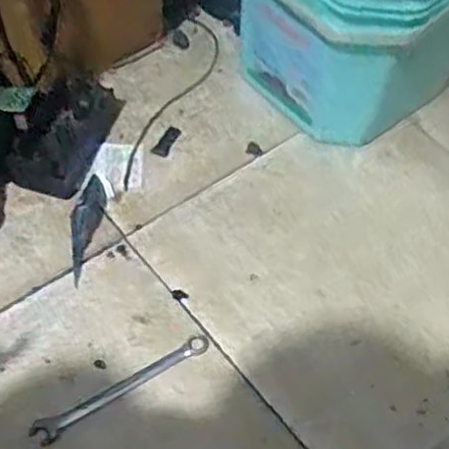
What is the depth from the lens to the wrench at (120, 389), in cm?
71.8
